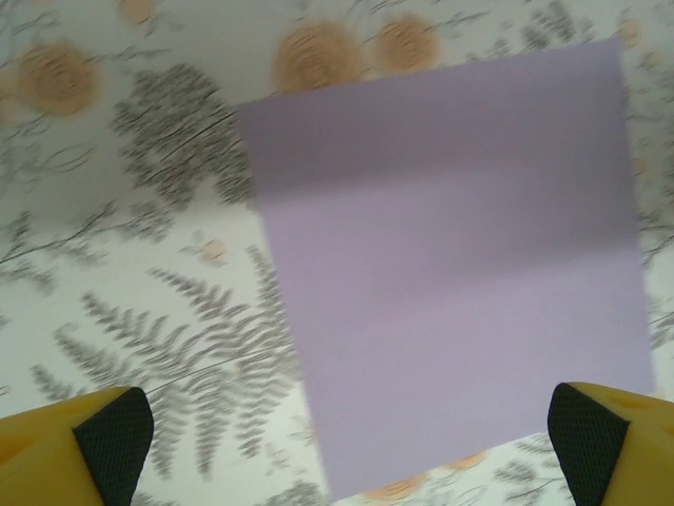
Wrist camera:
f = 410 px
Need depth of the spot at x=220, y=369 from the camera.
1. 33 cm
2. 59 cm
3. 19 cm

3

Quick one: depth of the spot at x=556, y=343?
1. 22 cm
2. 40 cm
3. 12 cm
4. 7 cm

1

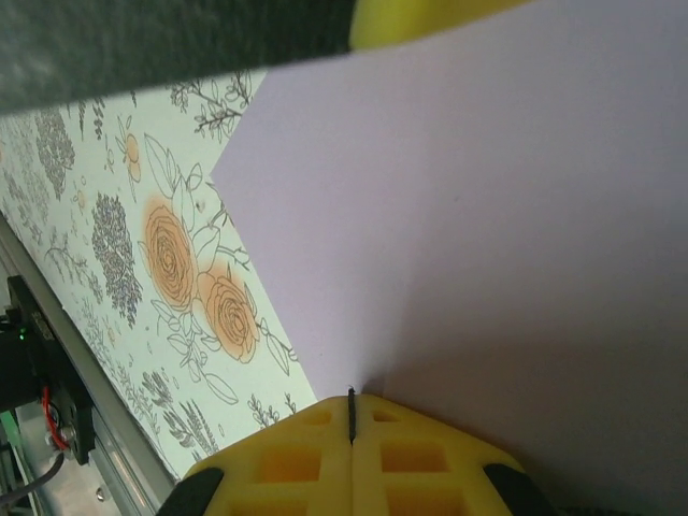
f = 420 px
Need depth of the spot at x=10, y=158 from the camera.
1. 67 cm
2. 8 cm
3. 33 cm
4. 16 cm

3

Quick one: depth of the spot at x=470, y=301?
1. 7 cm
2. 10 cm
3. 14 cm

1

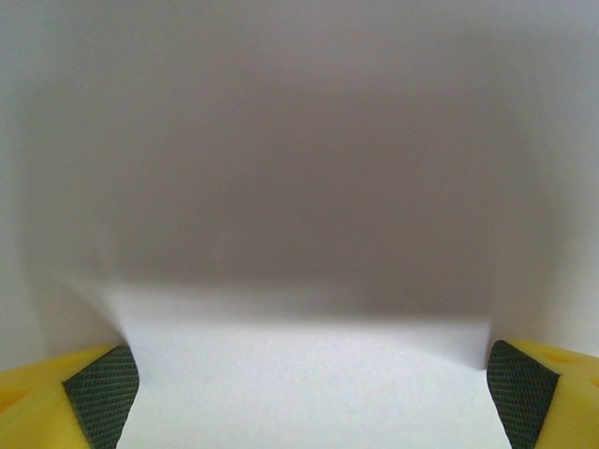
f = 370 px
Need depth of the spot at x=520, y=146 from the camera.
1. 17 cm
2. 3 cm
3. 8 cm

3

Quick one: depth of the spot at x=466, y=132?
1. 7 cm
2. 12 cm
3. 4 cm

1

